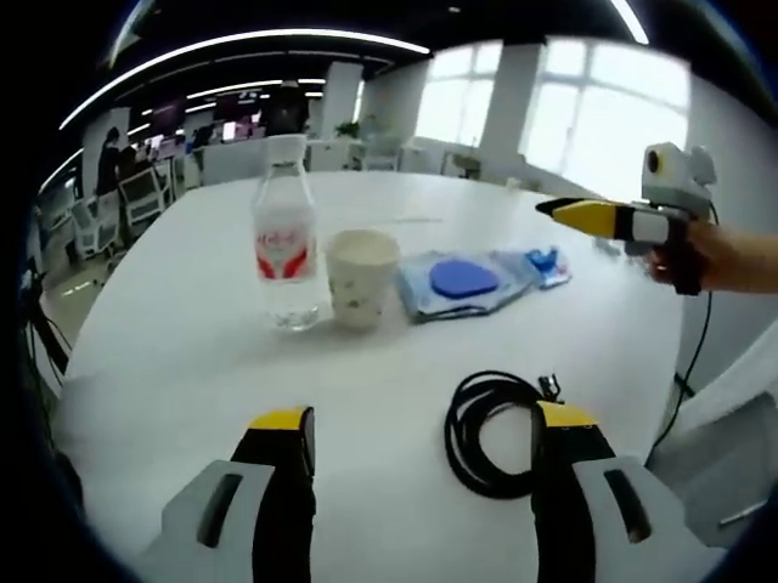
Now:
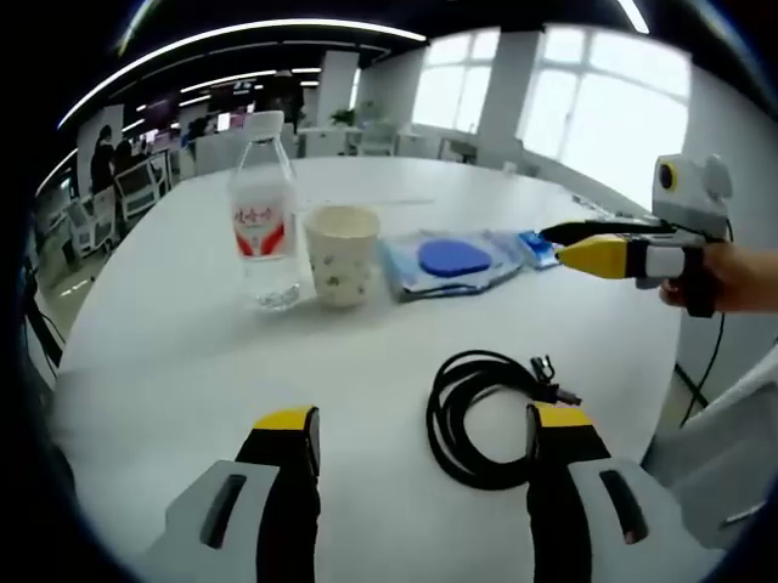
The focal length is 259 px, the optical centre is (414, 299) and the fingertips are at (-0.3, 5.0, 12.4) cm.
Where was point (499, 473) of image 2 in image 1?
[510, 483]
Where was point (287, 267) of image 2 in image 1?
[307, 289]
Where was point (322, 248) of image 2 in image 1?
[343, 273]
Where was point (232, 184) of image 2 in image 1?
[256, 207]
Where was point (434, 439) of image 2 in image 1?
[452, 452]
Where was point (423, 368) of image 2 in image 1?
[440, 387]
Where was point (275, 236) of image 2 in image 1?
[297, 260]
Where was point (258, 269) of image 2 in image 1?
[279, 290]
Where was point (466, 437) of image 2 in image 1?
[481, 451]
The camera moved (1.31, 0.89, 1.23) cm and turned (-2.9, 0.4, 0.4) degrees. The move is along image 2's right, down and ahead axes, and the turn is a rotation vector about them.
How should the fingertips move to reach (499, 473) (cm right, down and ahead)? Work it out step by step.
Same point in image 1: (510, 483)
Lens distortion: too large to triangulate
Depth by eye ~ 13.4 cm
Right of the camera ~ 5.5 cm
Down from the camera ~ 11.3 cm
From the fingertips = (right, down, depth) - fingertips = (5.5, 11.3, 13.4) - (-0.3, 5.0, 12.4) = (5.8, 6.3, 1.0) cm
If I closed now, would that point be between the fingertips? no
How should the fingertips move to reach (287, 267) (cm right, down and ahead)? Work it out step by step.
Same point in image 1: (307, 289)
Lens distortion: too large to triangulate
Depth by eye ~ 20.1 cm
Right of the camera ~ -10.9 cm
Down from the camera ~ -2.7 cm
From the fingertips = (right, down, depth) - fingertips = (-10.9, -2.7, 20.1) - (-0.3, 5.0, 12.4) = (-10.6, -7.7, 7.7) cm
If I closed now, would that point be between the fingertips? no
